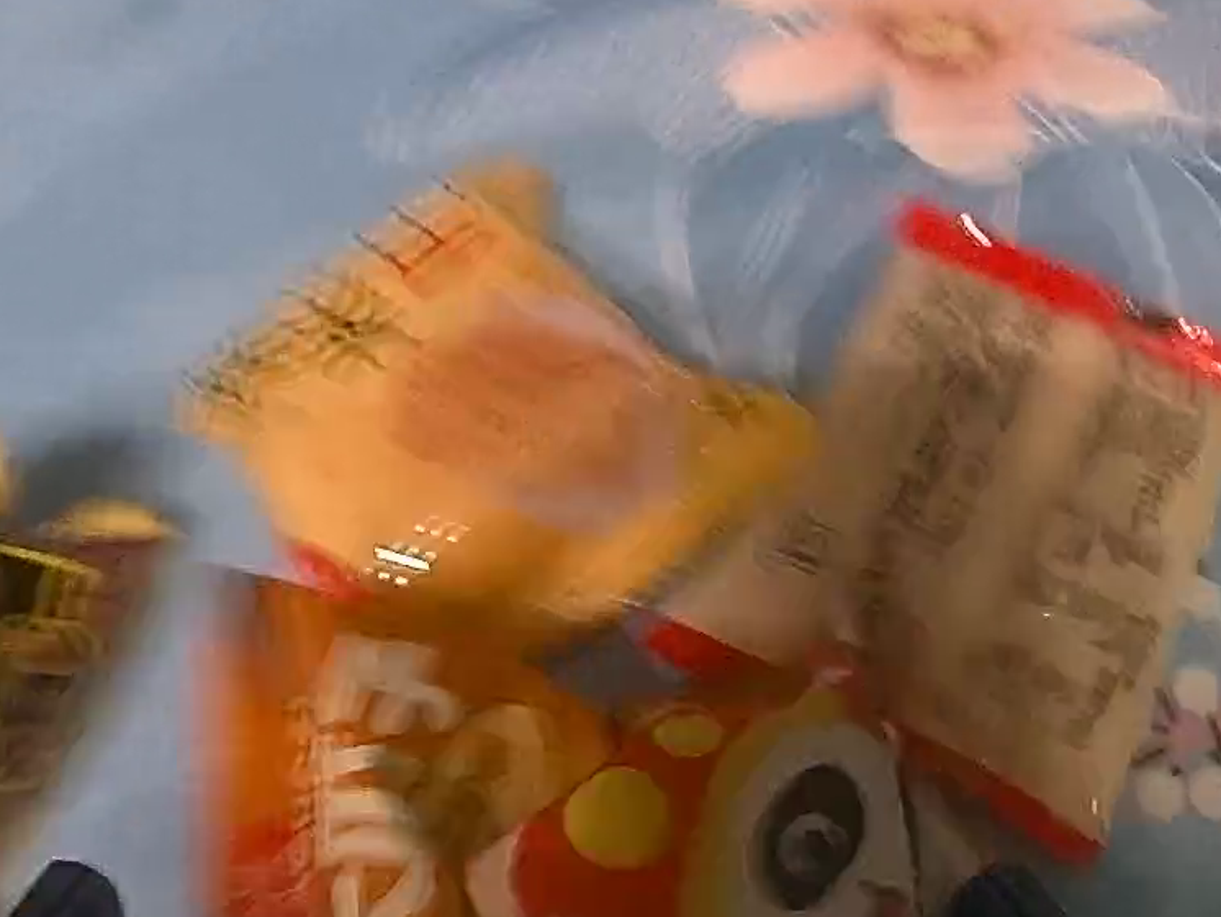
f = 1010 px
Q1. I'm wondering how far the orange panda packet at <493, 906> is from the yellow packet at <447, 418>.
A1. 0.074 m

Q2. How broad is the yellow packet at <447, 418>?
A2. 0.058 m

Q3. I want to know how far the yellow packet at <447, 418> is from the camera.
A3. 0.145 m

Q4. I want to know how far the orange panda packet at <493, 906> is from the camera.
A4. 0.098 m

